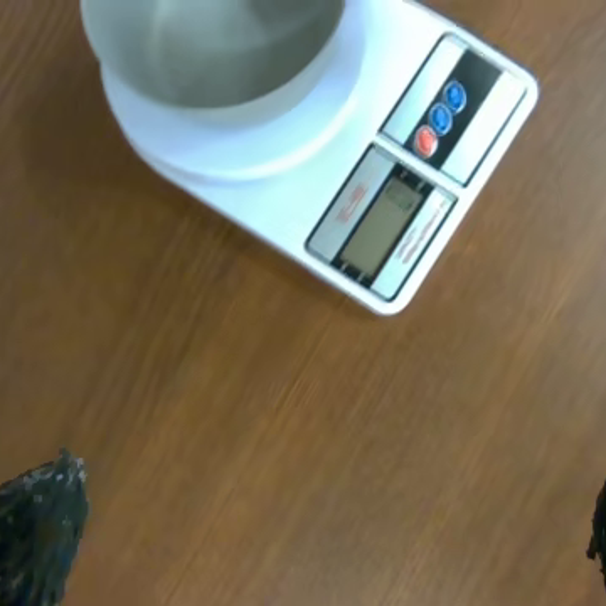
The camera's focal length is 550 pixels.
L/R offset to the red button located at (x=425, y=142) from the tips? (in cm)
From here, 4 cm to the right.
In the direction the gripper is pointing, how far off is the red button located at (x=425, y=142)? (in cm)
Looks like 23 cm.
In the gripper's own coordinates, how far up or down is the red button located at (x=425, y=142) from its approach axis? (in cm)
It's 2 cm up in the gripper's frame.
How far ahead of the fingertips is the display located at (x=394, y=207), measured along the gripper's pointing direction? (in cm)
Something like 21 cm.
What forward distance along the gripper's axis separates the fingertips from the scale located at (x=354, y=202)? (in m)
Approx. 0.21 m.
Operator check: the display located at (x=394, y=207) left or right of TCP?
That's right.
